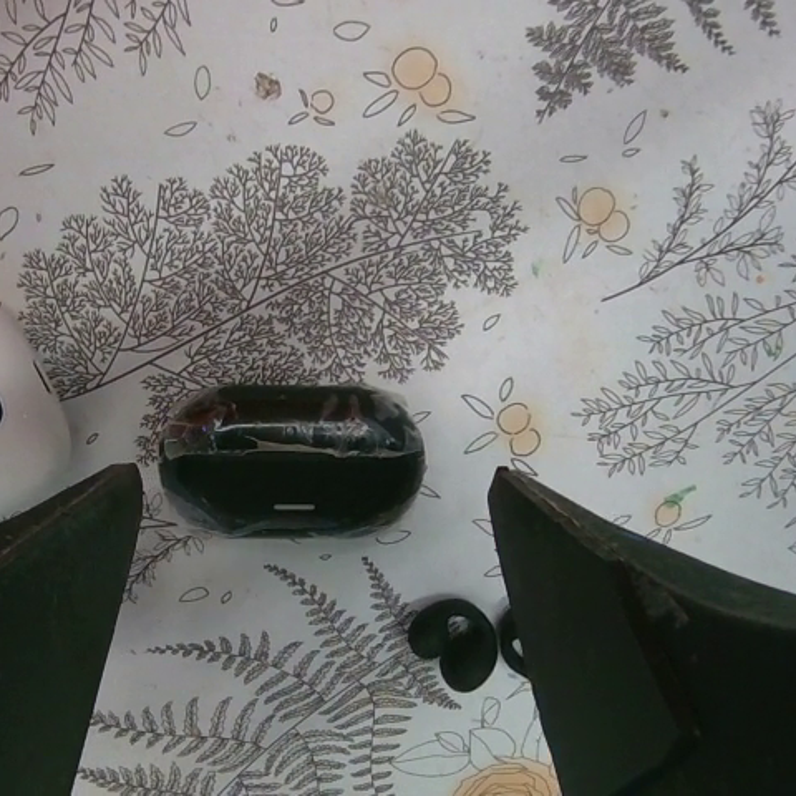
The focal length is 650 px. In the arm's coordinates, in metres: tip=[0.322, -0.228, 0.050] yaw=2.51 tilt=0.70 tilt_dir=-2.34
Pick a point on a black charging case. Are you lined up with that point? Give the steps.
Black charging case: at (292, 463)
Going straight down, the gripper lands at: (313, 474)
Error right in the image ≈ -0.005 m
Error up in the image ≈ 0.003 m
Image right, in the arm's axes = (cos(yaw), sin(yaw)) = (cos(2.51), sin(2.51)) = (-0.807, 0.590)
Image up, in the arm's axes = (-sin(yaw), cos(yaw)) = (-0.590, -0.807)
Move = error right * image right + error up * image up = -0.005 * (-0.807, 0.590) + 0.003 * (-0.590, -0.807) = (0.002, -0.005) m
New position = tip + move = (0.322, -0.228) + (0.002, -0.005) = (0.324, -0.233) m
Length of the move = sqrt(0.002^2 + (-0.005)^2) = 0.005 m
Lined up (within 0.02 m)? 0.005 < 0.02, so yes
